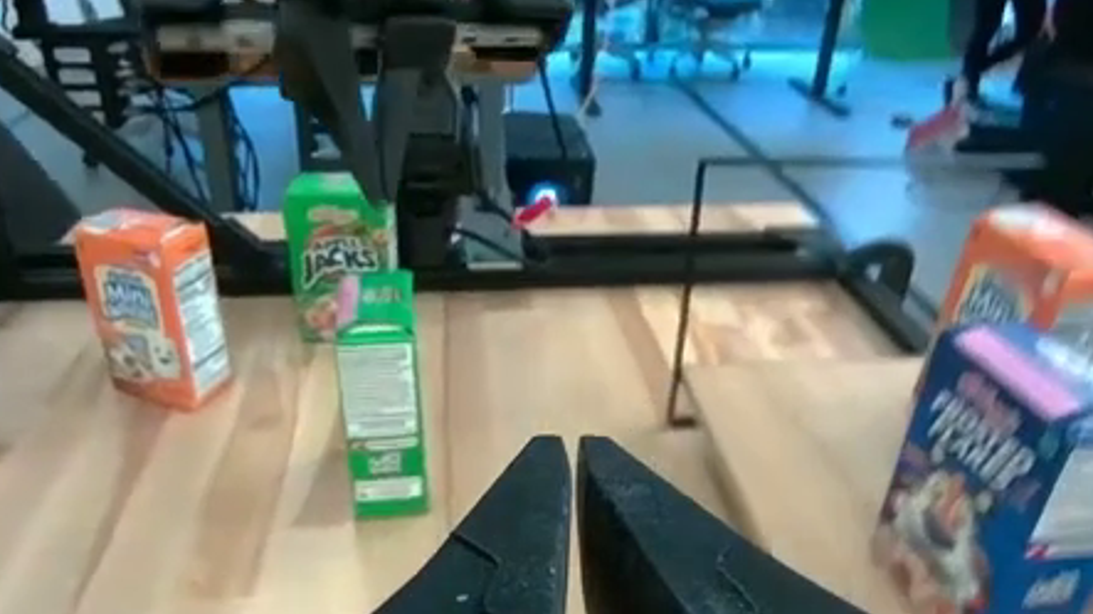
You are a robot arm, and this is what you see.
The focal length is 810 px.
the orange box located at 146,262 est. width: 8.2 cm
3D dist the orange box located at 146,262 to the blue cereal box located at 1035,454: 46.8 cm
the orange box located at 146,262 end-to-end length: 13.3 cm
